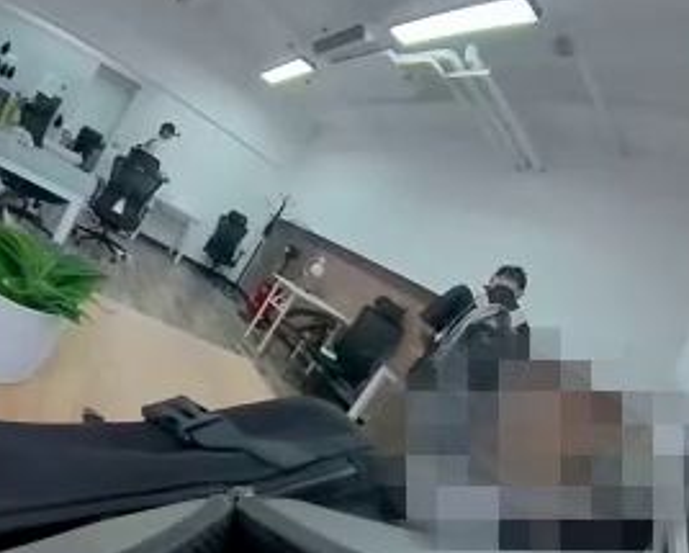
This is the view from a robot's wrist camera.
Prompt: Which is nearer to the camera, would you say: point (86, 273) or point (42, 163)?
(A) point (86, 273)
(B) point (42, 163)
Response: A

Prompt: Roughly how far is point (42, 163) from point (523, 263) in the actual scene?
(A) 1.69 m
(B) 3.37 m
Response: B

Prompt: Check which of point (327, 327) and point (482, 261) is farther from the camera.
(A) point (482, 261)
(B) point (327, 327)
Response: B

